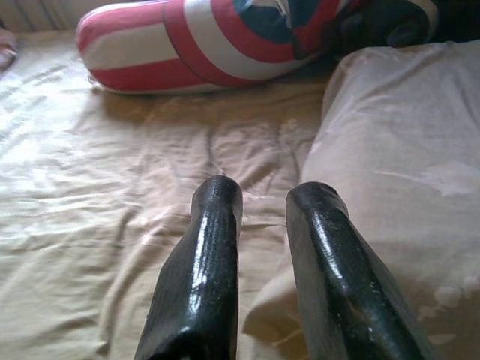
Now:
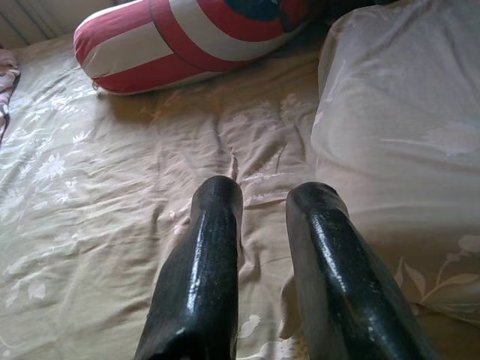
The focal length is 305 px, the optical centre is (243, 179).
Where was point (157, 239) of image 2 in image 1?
[121, 247]
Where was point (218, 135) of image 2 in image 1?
[210, 147]
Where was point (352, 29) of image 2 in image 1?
[362, 65]
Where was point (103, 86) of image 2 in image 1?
[99, 80]
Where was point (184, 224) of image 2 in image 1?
[154, 235]
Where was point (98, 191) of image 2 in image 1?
[68, 185]
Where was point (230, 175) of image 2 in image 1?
hidden
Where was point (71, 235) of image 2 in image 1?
[23, 228]
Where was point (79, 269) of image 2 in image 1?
[22, 268]
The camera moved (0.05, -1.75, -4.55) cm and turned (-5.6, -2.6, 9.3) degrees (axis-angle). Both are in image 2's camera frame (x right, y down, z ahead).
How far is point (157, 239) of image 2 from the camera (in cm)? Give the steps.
Match in image 1: (121, 247)
Lens distortion: small
Corrected for the turn = (121, 247) rotated by (5.6, 2.6, -9.3) degrees = (149, 233)
Disparity in x = 149 - 157 = -8 px, too small to triangulate
Estimated depth ≈ 47.2 cm
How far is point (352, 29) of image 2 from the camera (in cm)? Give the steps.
Match in image 1: (362, 65)
Lens distortion: small
Corrected for the turn = (362, 65) rotated by (5.6, 2.6, -9.3) degrees = (360, 7)
Disparity in y = 7 - 29 = -22 px
Pixels from centre = 7 - 179 = -172 px
Depth = (focal length * move down - pixels from centre * move ahead) / disparity = (305 * (-1.75) - (-172) * (-4.55)) / (-22) = (-533.75 - 782.6) / (-22) = -1316.35 / (-22) = 59.8 cm
